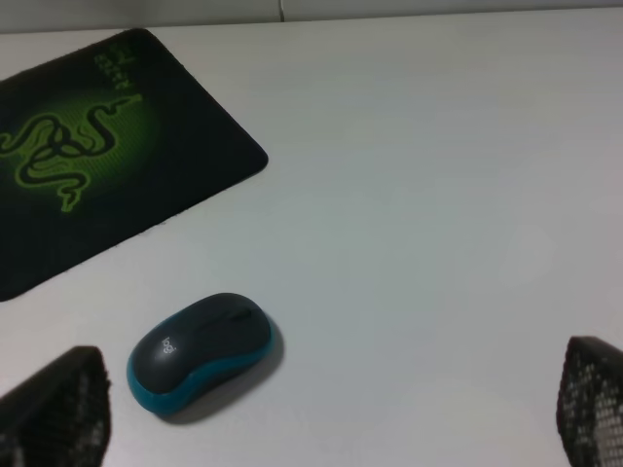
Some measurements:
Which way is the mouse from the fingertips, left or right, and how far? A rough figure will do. 6 centimeters to the left.
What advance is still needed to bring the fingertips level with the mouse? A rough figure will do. 23 centimeters.
